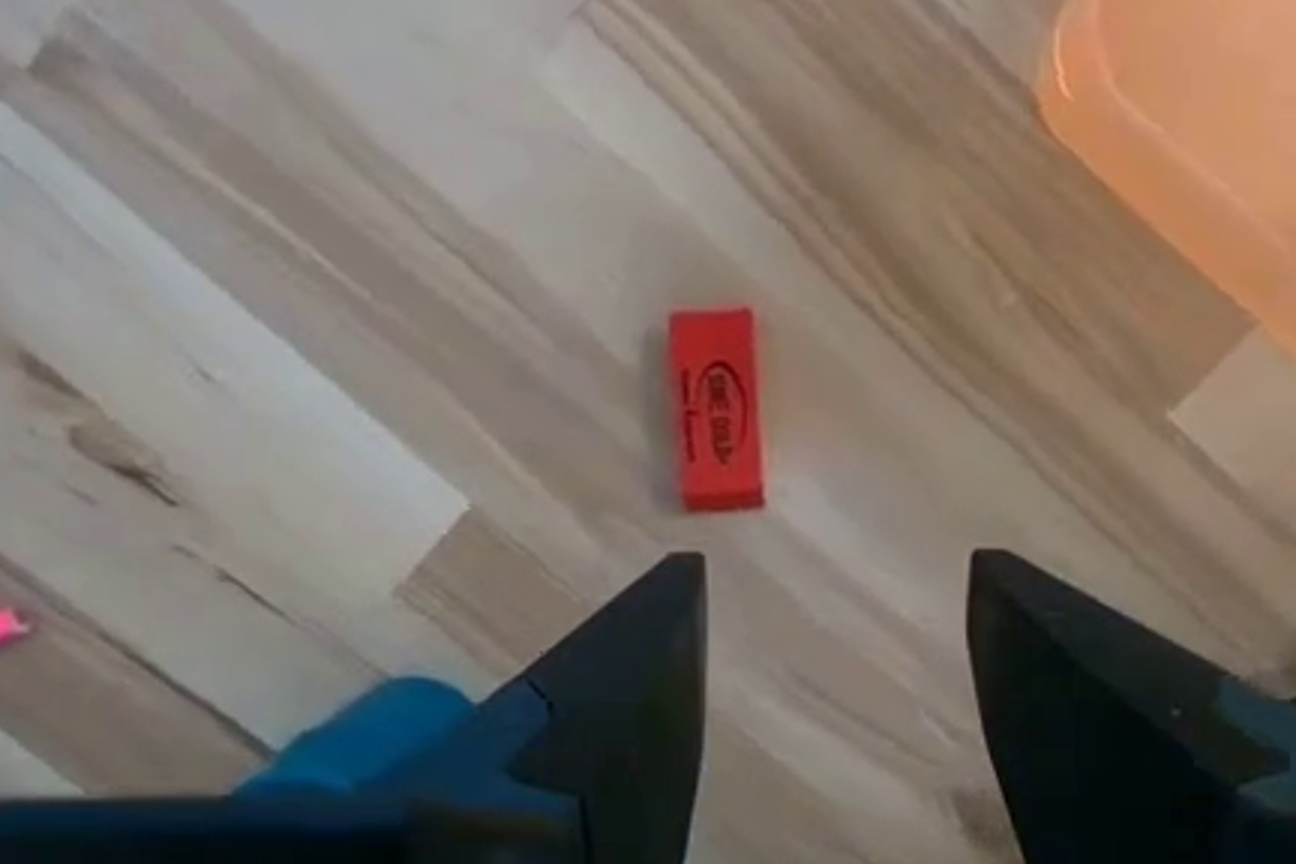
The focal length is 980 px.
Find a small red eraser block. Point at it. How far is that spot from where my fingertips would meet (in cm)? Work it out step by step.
Where the fingertips would meet: at (851, 592), depth ≈ 10.9 cm
Small red eraser block: at (715, 337), depth ≈ 23.0 cm
Forward = object depth - fingertip depth = 23.0 - 10.9 = 12.1 cm
Right of the fingertips ≈ -2.0 cm
Down from the fingertips ≈ -3.9 cm
Total distance = √(forward² + right² + down²) = √(12.1² + (-2.0)² + (-3.9)²) = 12.9 cm
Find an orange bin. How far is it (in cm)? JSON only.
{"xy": [1288, 19], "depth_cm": 22.4}
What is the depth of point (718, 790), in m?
0.257
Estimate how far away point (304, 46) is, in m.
0.224
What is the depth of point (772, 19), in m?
0.224
